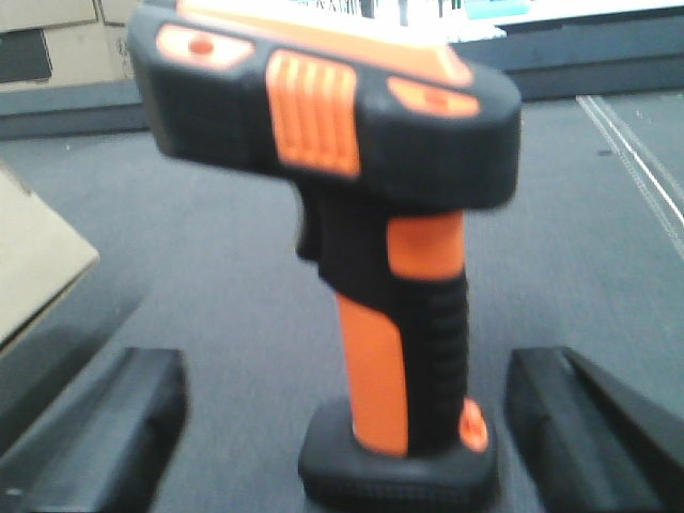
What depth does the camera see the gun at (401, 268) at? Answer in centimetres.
Around 15.6 centimetres.
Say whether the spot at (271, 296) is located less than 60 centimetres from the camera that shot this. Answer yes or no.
Yes.
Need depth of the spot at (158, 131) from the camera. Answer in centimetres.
Around 13.4 centimetres.
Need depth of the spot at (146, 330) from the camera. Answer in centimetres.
Around 32.7 centimetres.
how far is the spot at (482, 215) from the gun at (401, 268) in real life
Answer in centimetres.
Around 27.3 centimetres.
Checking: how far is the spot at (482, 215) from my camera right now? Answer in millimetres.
Around 411 millimetres.
